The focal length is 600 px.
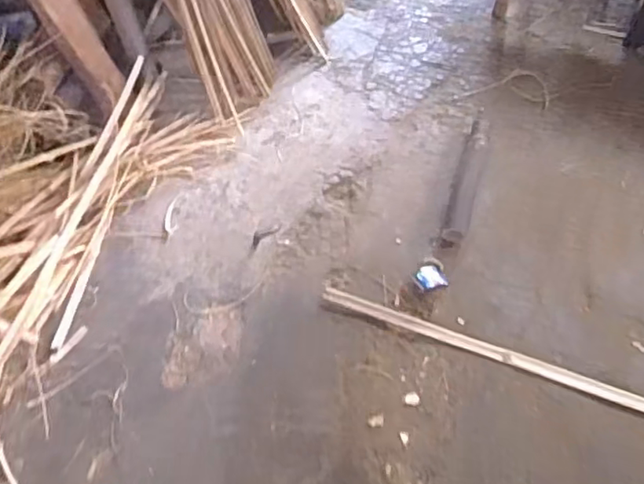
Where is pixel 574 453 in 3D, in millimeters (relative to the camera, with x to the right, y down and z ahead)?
(597, 501, 1416)

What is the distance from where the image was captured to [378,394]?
1.43 m

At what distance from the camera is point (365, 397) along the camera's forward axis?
1424 mm

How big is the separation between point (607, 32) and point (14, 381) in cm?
236.0

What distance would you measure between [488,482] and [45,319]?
43.77 inches

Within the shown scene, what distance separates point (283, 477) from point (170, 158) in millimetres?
997

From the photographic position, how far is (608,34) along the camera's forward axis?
232.5 centimetres

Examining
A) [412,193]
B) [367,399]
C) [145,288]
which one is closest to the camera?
[367,399]

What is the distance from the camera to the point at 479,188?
1864mm

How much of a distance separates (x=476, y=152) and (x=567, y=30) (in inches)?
35.26

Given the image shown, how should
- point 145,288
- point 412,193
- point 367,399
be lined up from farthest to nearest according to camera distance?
1. point 412,193
2. point 145,288
3. point 367,399

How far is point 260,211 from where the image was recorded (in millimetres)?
1753

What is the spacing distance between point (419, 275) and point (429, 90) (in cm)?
79.0

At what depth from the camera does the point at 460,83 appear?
2103 mm

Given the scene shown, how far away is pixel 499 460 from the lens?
1330mm

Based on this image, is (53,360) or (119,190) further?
(119,190)

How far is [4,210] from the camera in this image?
62.86 inches

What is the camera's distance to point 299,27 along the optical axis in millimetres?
2167

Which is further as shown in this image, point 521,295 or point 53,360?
point 521,295

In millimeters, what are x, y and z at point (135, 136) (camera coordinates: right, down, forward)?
(-561, -318, 1800)

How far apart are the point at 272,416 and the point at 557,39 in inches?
71.54

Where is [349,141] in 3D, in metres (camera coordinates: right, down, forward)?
(0.087, -0.323, 1.918)

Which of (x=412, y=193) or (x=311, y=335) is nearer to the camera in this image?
(x=311, y=335)
